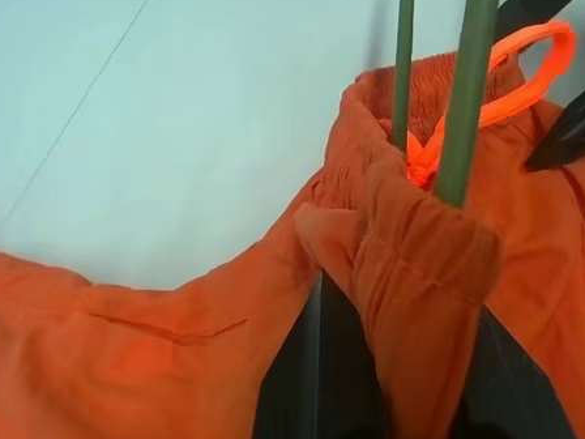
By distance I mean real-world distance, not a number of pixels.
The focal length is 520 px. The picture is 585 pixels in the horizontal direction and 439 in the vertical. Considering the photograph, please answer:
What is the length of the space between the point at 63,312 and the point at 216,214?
0.283 ft

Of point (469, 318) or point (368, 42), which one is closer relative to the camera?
point (469, 318)

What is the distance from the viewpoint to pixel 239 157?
0.250m

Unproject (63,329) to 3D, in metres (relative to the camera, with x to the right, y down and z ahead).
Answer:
(-0.069, 0.033, 0.160)

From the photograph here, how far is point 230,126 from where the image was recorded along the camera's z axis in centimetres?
26.2

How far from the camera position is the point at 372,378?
6.1 cm

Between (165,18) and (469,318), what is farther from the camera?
(165,18)

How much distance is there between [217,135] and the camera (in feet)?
0.853

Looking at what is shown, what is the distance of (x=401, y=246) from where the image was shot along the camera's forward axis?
0.203 feet

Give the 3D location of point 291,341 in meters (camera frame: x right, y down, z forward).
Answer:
(0.000, 0.015, 0.065)

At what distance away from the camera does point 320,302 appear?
0.070 m

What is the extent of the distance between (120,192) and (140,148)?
0.026 m

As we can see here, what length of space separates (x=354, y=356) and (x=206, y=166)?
0.200 meters

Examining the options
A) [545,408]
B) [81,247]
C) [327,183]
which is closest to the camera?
[545,408]

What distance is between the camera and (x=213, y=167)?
0.250 m

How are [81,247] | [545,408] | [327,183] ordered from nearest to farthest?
[545,408]
[327,183]
[81,247]

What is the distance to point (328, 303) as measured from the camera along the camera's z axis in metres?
0.070

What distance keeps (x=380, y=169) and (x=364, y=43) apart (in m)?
0.224

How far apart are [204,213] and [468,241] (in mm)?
191

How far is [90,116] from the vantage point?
28.5 cm

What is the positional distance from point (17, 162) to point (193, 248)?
0.118m

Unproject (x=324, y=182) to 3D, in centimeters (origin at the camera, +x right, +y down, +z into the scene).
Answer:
(0.8, -0.9, 12.3)

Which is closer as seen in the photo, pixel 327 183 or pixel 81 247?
pixel 327 183
